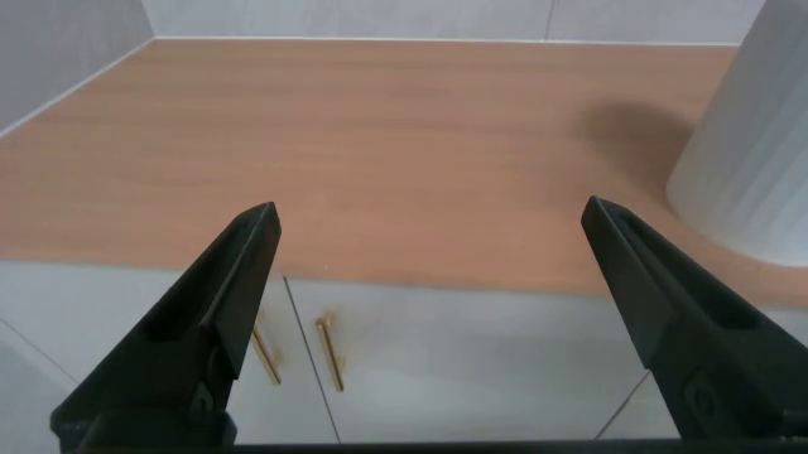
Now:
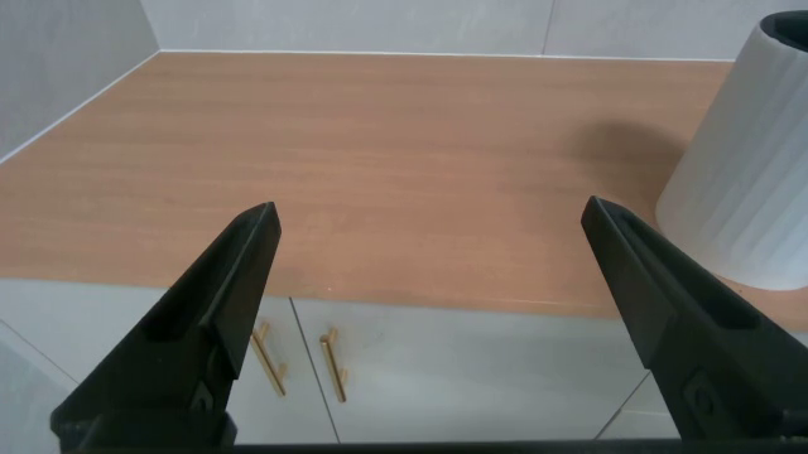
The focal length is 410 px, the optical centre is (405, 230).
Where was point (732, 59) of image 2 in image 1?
[740, 44]
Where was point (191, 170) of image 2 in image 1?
[184, 152]
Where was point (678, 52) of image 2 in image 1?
[685, 36]
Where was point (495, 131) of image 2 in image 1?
[498, 113]
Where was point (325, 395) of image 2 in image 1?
[322, 385]
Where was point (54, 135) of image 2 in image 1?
[45, 118]
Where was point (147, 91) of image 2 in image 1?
[141, 76]
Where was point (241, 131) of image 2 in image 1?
[237, 114]
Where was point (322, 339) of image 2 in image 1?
[318, 322]
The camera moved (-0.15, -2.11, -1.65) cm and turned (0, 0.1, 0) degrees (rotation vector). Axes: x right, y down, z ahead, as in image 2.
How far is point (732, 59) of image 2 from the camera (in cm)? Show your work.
In image 1: (740, 44)
Lens distortion: small
With the camera's turn undone = (740, 44) rotated by (0, -0.1, 0) degrees = (739, 44)
Parallax in y = 44 - 59 = -15 px
Pixels from centre = 44 - 230 = -186 px
Depth = (focal length * move down - pixels from centre * move ahead) / parallax = (410 * (-2.11) - (-186) * (-1.65)) / (-15) = (-865.1 - 306.9) / (-15) = -1172 / (-15) = 78.1 cm
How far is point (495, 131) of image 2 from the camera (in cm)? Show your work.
In image 1: (498, 113)
Lens distortion: small
With the camera's turn undone = (498, 113) rotated by (0, -0.1, 0) degrees = (497, 113)
Parallax in y = 113 - 131 = -18 px
Pixels from centre = 113 - 230 = -117 px
Depth = (focal length * move down - pixels from centre * move ahead) / parallax = (410 * (-2.11) - (-117) * (-1.65)) / (-18) = (-865.1 - 193.05) / (-18) = -1058.15 / (-18) = 58.8 cm
